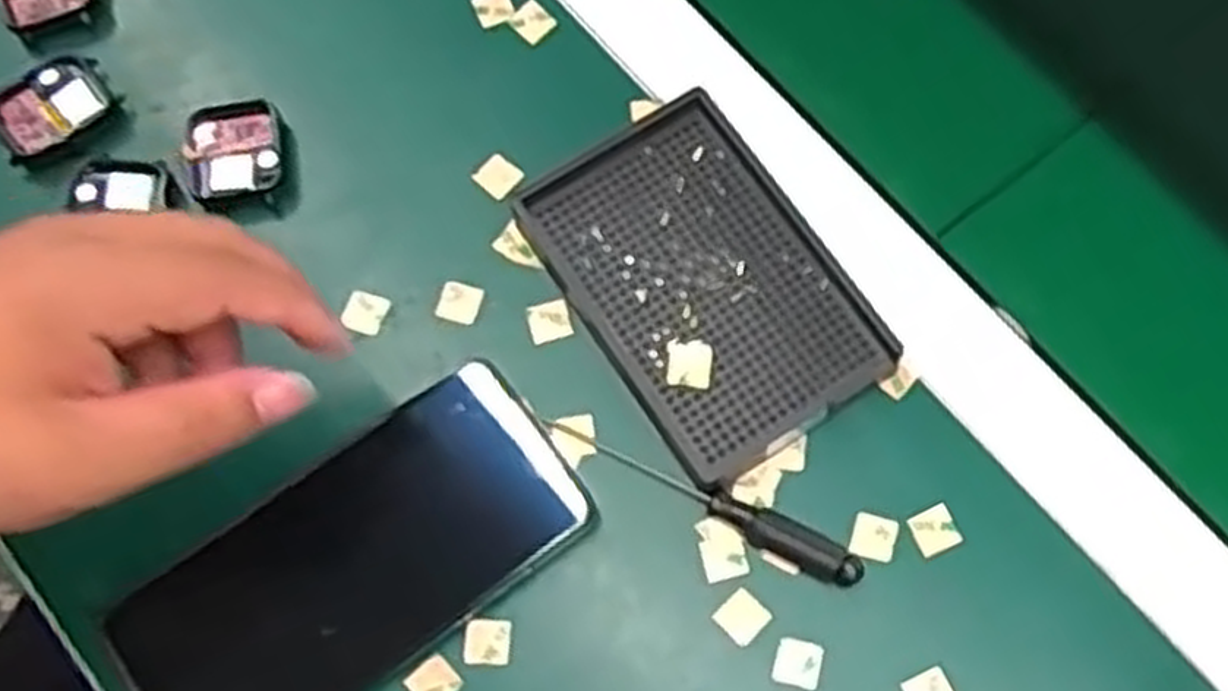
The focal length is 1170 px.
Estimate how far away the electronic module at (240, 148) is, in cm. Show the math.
Opposite edges: (234, 103), (233, 205)
Actual size parallel to the image plane ~ 4.1 cm
Size in pixels = sqrt((234 - 233)**2 + (205 - 103)**2) = 102 px
Depth = focal length * actual size / size in pixels = 1170 * 4.1 / 102 = 47.0 cm
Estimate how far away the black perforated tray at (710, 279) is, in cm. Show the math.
Opposite edges: (609, 140), (809, 429)
Actual size parallel to the image plane ~ 13.6 cm
Size in pixels = sqrt((809 - 609)**2 + (429 - 140)**2) = 351 px
Depth = focal length * actual size / size in pixels = 1170 * 13.6 / 351 = 45.3 cm
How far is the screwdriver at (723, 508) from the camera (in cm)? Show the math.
Opposite edges: (551, 424), (861, 579)
Actual size parallel to the image plane ~ 12.7 cm
Size in pixels = sqrt((861 - 551)**2 + (579 - 424)**2) = 347 px
Depth = focal length * actual size / size in pixels = 1170 * 12.7 / 347 = 42.8 cm
